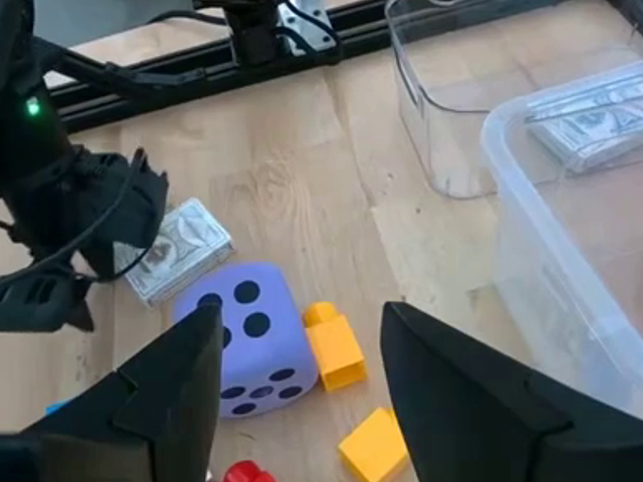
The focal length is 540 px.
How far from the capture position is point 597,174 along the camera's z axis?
46.9 centimetres

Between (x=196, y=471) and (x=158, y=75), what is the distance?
1.883 feet

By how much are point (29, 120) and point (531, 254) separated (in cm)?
30.4

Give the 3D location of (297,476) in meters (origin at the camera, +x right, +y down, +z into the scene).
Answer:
(-0.017, 0.154, 0.354)

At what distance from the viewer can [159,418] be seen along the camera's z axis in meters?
0.059

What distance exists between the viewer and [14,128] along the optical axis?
0.295 metres

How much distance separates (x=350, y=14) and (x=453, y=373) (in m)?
0.606

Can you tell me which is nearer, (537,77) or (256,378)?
(256,378)

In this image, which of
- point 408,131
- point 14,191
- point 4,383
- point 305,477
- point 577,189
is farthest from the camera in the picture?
point 408,131

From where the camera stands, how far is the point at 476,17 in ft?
1.967

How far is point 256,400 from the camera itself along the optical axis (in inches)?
13.74

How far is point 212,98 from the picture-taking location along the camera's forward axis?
593 millimetres

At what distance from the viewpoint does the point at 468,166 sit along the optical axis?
45.4 cm

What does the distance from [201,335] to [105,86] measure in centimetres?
55.1

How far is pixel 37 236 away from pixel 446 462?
1.101ft

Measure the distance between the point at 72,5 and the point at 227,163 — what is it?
7.931 feet

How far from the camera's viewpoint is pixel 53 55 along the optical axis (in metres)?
0.513

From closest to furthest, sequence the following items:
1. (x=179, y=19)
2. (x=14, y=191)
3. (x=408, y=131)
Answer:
(x=14, y=191) < (x=408, y=131) < (x=179, y=19)

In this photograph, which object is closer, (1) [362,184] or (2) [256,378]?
(2) [256,378]

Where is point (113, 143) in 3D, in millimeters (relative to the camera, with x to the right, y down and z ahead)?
(-232, -109, 571)

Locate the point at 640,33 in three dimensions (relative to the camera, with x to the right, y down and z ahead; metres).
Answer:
(0.305, -0.201, 0.560)

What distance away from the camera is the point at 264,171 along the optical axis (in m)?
0.517

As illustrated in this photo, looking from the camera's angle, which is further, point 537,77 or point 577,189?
point 537,77
